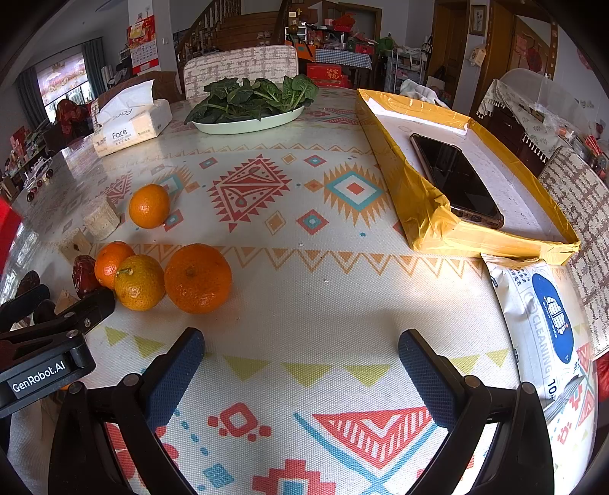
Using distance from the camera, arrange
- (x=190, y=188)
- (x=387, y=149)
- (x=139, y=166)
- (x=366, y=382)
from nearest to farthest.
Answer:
(x=366, y=382) < (x=387, y=149) < (x=190, y=188) < (x=139, y=166)

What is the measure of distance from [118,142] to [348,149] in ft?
1.246

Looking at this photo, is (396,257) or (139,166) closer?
(396,257)

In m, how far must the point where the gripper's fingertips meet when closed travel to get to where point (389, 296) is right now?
0.054

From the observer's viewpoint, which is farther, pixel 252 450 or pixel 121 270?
pixel 121 270

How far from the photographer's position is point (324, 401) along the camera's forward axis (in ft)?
0.319

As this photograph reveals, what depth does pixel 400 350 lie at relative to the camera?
0.107m

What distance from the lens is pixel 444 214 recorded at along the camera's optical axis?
0.112m

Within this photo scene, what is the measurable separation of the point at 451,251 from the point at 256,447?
0.167 metres

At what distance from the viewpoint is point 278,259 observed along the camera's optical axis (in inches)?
5.76

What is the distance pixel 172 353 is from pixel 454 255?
184mm

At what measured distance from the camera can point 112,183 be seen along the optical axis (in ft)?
0.722

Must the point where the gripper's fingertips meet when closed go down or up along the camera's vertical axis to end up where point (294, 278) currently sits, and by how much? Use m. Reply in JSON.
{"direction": "up", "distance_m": 0.028}

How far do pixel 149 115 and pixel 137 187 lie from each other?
6.51 inches

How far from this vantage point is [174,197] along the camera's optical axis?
189 millimetres

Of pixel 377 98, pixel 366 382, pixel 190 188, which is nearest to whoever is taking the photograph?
pixel 366 382

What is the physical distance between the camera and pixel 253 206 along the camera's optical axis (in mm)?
177

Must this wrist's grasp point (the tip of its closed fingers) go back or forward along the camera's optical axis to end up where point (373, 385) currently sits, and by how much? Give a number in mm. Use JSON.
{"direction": "back", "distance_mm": 29}

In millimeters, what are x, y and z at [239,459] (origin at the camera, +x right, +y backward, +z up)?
(-29, -78, -92)

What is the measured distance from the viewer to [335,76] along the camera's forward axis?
152.7cm

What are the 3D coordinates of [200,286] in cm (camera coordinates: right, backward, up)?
(-4.8, -10.4, -1.1)

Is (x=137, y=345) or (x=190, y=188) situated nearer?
(x=137, y=345)

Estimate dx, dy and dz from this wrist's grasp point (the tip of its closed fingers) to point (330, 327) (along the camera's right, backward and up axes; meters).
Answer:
(0.015, 0.009, 0.003)

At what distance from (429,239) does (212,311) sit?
0.452 ft

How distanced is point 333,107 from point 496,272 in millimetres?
362

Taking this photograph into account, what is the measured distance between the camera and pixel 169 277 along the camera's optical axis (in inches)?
4.10

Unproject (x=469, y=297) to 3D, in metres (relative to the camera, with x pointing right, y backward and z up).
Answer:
(0.114, -0.127, -0.023)
